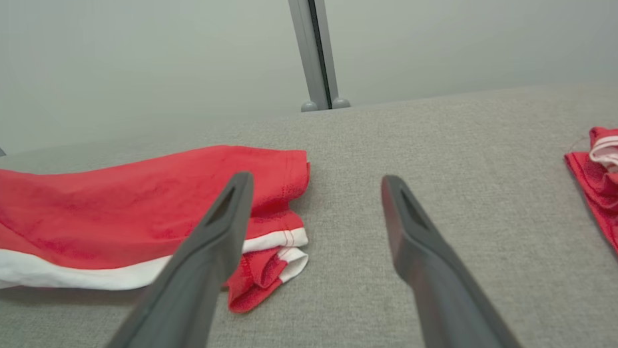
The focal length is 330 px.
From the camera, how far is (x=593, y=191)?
0.22m

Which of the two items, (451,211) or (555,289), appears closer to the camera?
(555,289)

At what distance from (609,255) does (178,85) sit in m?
0.78

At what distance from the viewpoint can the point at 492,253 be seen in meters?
0.20

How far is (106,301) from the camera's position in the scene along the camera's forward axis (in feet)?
0.76

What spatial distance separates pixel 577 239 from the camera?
0.651 ft

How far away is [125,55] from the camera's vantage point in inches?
28.31

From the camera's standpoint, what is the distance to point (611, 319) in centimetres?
16.0

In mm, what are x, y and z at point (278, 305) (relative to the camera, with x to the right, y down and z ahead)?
(-19, 81, 204)

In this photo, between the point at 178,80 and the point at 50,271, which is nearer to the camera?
the point at 50,271

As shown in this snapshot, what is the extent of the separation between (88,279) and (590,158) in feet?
1.16

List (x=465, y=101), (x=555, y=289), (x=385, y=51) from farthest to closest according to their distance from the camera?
1. (x=385, y=51)
2. (x=465, y=101)
3. (x=555, y=289)

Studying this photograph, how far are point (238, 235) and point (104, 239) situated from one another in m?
0.18

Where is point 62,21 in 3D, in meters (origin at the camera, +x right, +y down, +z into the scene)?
(-0.533, -0.329, 0.692)

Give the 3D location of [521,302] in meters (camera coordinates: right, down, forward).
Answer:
(0.118, 0.072, 0.176)

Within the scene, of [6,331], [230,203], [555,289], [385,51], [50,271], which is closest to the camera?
[230,203]

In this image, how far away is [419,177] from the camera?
0.27 metres

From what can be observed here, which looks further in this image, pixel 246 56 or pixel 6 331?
pixel 246 56

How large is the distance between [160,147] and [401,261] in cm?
40.7

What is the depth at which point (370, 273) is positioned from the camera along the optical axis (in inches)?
8.20

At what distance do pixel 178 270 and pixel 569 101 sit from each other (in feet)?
1.37

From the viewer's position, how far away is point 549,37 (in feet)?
1.86

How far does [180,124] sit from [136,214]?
0.61 meters
